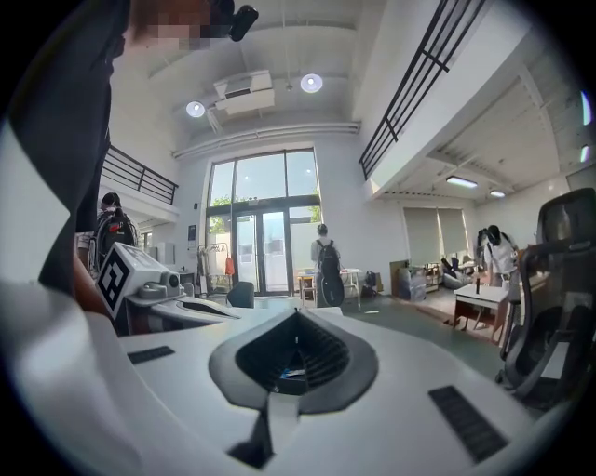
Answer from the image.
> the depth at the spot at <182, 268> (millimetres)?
3449mm.
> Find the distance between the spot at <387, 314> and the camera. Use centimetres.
200.9cm.
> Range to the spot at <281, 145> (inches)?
153.5in.
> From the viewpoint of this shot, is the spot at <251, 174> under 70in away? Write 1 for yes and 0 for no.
0
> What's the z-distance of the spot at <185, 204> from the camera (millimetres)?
3660mm.
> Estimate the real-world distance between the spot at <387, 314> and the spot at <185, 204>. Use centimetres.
589.0cm.
